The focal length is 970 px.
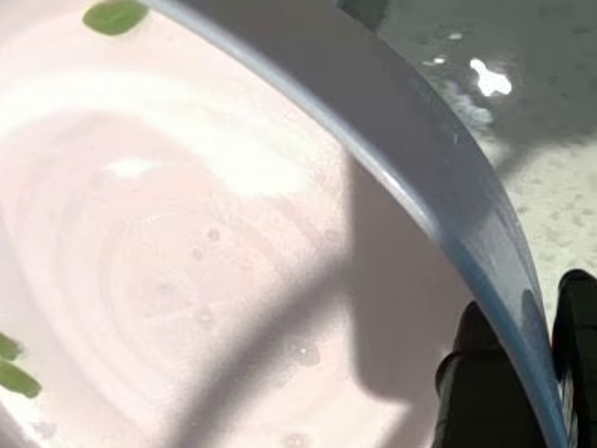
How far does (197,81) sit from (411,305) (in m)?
0.045

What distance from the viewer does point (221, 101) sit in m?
0.145

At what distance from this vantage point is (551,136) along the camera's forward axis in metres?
0.258

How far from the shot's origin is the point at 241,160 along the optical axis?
14.9 centimetres

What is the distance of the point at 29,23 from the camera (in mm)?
147

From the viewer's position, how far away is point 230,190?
0.498 feet

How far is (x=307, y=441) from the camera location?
169 mm

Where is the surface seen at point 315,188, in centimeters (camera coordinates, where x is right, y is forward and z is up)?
(0.3, 14.6, 0.5)

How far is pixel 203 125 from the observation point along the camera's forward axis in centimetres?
14.8

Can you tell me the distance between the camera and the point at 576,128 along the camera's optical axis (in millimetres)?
254

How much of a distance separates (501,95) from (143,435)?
5.36 inches

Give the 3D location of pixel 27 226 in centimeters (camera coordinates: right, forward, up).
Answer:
(-4.3, 16.9, -0.1)

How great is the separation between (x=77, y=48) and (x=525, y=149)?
0.147m

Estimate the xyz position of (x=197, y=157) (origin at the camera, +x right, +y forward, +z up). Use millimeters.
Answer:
(-14, 151, 9)

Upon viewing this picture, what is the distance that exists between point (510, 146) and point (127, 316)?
0.133 m

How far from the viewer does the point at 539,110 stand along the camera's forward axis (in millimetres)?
258
